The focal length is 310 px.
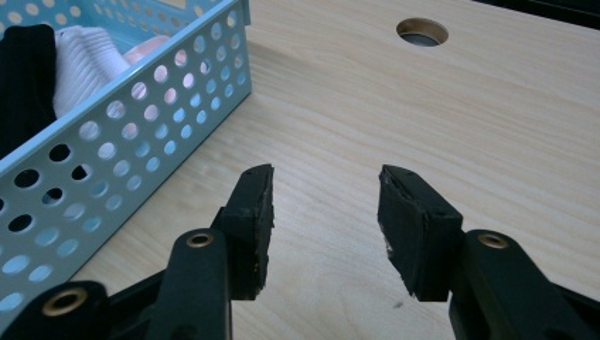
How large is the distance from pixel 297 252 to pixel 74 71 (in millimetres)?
177

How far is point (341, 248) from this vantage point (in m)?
0.177

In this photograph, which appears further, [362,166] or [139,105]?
[362,166]

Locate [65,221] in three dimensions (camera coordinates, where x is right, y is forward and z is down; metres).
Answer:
(-0.112, 0.146, 0.025)

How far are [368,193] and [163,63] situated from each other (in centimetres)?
13.9

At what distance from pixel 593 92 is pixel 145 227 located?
0.349m

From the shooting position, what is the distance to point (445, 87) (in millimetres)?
252

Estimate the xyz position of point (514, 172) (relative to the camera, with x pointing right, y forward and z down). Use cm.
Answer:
(14.4, 20.5, 0.2)

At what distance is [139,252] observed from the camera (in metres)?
0.177

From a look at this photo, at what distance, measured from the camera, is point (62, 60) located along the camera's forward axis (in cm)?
18.8

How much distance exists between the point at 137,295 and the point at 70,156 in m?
0.102

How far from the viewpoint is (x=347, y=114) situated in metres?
0.236

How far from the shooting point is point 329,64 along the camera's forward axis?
27.0 cm

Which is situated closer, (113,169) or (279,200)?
(113,169)

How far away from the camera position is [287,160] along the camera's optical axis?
0.212m

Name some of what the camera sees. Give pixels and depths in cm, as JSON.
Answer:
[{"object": "white ribbed fabric", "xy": [84, 60], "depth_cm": 19.8}]

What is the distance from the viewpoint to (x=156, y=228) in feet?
0.606

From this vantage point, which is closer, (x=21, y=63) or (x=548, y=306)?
(x=548, y=306)
